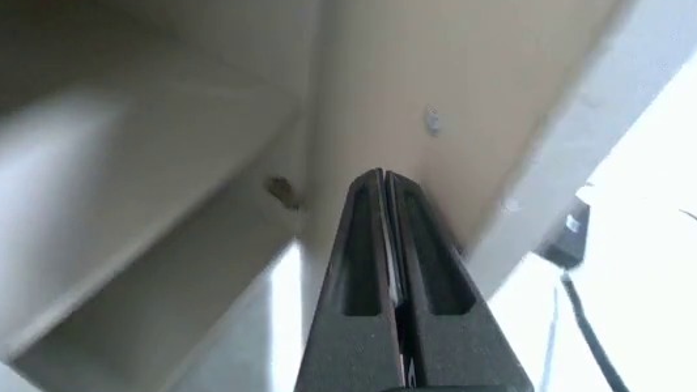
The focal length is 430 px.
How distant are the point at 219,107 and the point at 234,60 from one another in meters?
0.092

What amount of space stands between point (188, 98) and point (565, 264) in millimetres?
879

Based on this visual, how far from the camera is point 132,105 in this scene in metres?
0.522

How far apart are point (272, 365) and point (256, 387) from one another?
0.156ft

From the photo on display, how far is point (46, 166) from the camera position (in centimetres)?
44.1

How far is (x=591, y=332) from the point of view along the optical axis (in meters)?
0.894

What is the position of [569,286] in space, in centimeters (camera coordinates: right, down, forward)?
(50.3, 20.6, 95.4)

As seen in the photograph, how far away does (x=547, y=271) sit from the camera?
985mm

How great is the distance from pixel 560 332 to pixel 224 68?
32.67 inches

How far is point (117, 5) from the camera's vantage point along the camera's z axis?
64.0cm

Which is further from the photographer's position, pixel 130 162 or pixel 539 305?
pixel 539 305

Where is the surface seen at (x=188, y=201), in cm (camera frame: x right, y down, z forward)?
(-16.4, 0.6, 44.2)

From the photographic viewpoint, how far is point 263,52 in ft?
1.850

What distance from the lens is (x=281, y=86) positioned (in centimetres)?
58.7

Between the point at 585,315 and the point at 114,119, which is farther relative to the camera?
the point at 585,315

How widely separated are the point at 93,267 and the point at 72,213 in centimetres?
6.8

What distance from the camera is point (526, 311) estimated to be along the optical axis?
0.902 metres

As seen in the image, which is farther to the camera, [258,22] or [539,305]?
[539,305]

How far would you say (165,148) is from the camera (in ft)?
1.593

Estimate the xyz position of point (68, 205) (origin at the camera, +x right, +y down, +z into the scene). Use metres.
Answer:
(-0.272, 0.010, 0.416)

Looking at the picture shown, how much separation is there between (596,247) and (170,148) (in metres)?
1.009
